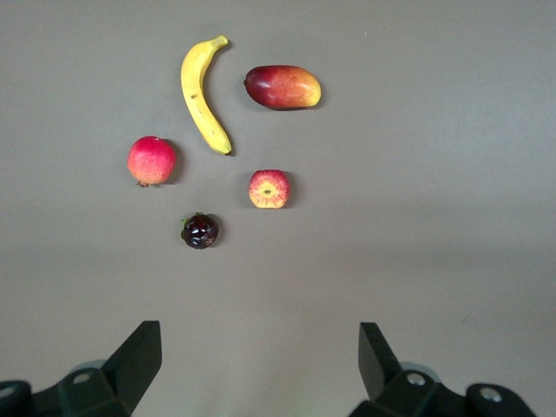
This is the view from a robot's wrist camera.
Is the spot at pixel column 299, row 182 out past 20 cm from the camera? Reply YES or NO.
YES
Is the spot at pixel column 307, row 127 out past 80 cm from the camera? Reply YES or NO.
NO
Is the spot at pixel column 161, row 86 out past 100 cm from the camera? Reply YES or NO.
NO
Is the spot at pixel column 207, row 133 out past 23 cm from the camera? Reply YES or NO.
YES
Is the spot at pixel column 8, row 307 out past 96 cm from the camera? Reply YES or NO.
NO
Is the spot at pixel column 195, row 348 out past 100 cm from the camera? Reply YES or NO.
NO
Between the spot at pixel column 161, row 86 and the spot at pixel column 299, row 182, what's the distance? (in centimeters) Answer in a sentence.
A string stretched from the spot at pixel column 161, row 86 to the spot at pixel column 299, row 182 would measure 29.3 cm.
